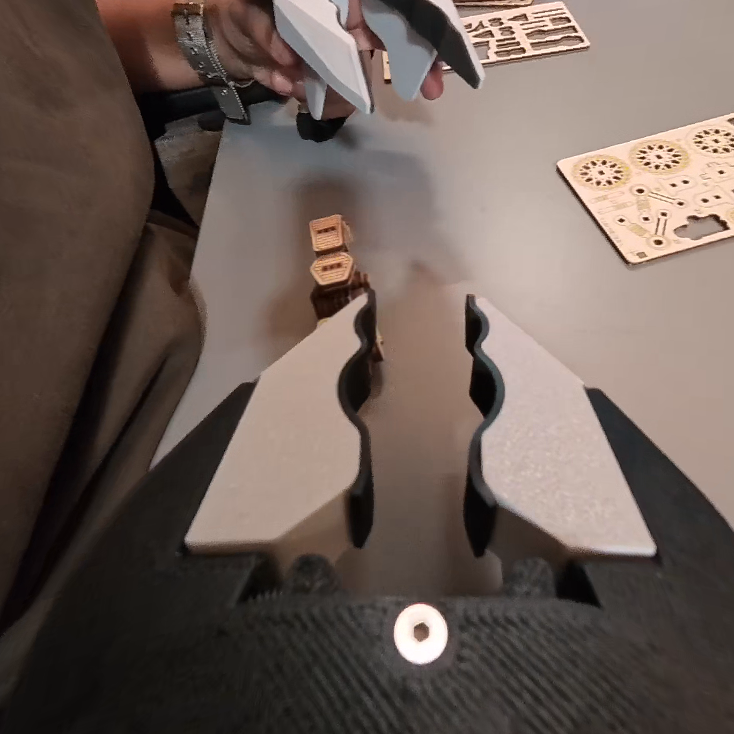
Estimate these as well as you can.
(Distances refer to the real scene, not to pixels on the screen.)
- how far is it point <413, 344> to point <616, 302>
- Around 0.099 metres
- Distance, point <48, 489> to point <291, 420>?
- Around 0.143 metres
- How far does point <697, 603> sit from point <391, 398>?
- Around 0.146 metres
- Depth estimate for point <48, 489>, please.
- Around 0.183 metres
